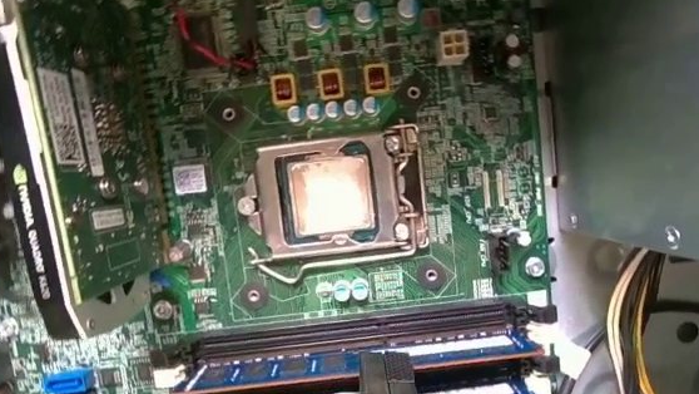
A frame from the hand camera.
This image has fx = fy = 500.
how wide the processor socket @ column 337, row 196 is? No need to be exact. Around 51 mm across.
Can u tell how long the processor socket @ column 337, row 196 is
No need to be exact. I'd guess 72 mm.
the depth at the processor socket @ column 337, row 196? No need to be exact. Estimated at 199 mm.
